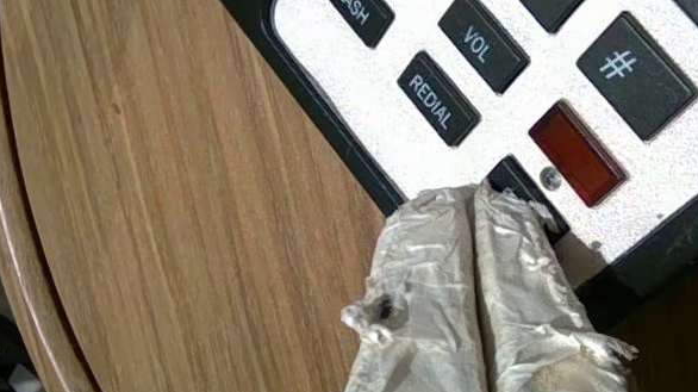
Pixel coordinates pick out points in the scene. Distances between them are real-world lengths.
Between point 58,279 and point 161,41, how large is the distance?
10.3 cm

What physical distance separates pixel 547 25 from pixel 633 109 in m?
0.017

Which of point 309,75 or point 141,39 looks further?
point 141,39

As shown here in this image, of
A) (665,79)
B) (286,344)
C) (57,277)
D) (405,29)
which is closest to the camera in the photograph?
(665,79)

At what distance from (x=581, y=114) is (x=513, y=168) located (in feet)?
0.049

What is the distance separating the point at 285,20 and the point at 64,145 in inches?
5.44

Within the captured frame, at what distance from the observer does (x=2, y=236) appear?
282mm

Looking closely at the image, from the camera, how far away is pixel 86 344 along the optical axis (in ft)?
0.881

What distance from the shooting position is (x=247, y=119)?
0.205 meters

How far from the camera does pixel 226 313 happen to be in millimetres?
223

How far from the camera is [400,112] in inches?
5.23

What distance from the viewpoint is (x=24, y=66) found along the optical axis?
0.872 ft

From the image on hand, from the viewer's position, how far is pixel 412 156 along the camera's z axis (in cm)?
13.4

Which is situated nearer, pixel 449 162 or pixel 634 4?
pixel 634 4

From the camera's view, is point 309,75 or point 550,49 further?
point 309,75

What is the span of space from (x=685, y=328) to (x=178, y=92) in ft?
0.483

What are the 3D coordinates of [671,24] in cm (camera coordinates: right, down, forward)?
(4.1, -2.2, 9.7)

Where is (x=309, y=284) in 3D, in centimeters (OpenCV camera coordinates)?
(-1.0, 2.3, 20.1)

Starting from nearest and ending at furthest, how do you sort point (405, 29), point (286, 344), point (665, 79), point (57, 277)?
point (665, 79) → point (405, 29) → point (286, 344) → point (57, 277)

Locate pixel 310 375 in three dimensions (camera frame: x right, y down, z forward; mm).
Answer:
(-10, 49, 205)

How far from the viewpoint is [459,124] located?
0.124 meters

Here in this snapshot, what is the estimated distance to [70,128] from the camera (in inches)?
10.07
